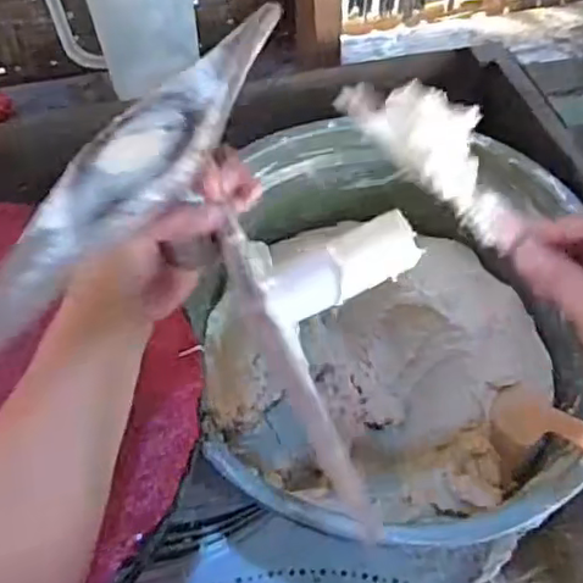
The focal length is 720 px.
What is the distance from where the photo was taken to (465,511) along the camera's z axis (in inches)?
24.12

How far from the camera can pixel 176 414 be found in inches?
19.61

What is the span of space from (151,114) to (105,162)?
0.130 feet

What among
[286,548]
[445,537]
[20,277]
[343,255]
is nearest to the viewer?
[20,277]

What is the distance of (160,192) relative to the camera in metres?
0.350

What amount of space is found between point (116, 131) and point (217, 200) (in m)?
0.066

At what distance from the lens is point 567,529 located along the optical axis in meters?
0.647

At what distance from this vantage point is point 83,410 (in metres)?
0.401

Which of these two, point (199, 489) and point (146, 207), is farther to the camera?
point (199, 489)

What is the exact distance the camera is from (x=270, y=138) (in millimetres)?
715

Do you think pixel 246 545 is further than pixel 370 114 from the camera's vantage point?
Yes

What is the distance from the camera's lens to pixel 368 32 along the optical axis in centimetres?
95.6

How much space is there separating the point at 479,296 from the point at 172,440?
33.5 centimetres

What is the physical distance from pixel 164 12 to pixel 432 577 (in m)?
0.603

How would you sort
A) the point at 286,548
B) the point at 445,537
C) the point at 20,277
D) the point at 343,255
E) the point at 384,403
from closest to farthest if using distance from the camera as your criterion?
1. the point at 20,277
2. the point at 343,255
3. the point at 445,537
4. the point at 286,548
5. the point at 384,403

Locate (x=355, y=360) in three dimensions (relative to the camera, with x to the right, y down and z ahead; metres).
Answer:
(0.066, 0.070, 0.729)

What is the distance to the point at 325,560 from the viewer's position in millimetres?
652

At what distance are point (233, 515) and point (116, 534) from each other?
0.219 meters

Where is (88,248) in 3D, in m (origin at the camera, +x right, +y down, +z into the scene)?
(-0.092, -0.020, 0.334)

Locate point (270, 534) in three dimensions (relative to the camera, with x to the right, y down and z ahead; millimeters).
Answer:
(-19, 221, 662)

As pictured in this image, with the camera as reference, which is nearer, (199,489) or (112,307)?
(112,307)

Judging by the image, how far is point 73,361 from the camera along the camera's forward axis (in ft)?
1.305

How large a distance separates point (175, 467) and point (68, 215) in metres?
0.206
